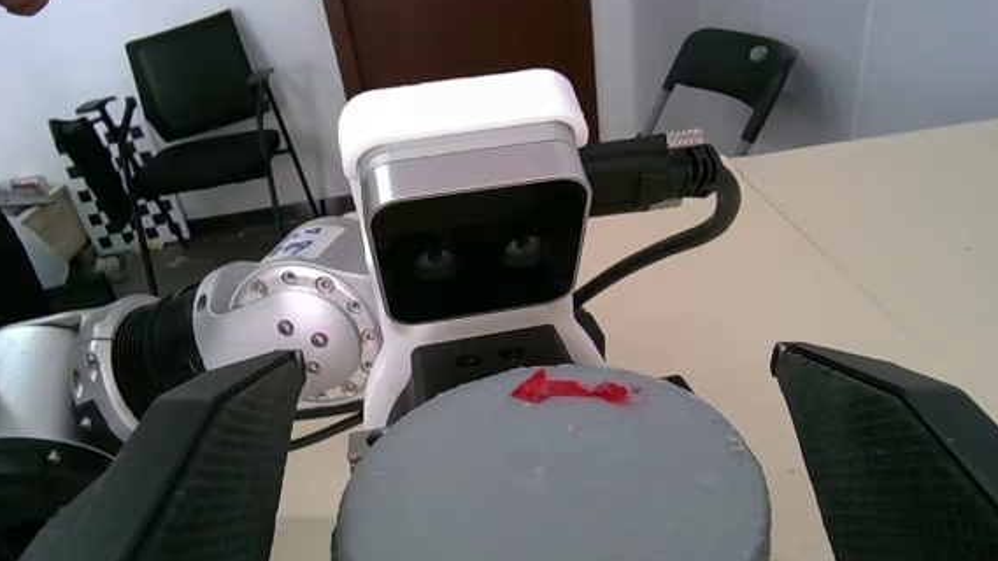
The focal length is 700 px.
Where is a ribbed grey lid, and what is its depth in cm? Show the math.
Location: (555, 558)
Edge pixels: (339, 547), (767, 547)
Size in the image = 767 − 339 = 428 px
Real size ≈ 4.5 cm
Distance = focal length × real size / size in the image = 700 × 4.5 / 428 = 7.4 cm
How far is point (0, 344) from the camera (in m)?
0.259
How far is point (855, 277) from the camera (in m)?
0.500
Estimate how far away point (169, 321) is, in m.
0.239
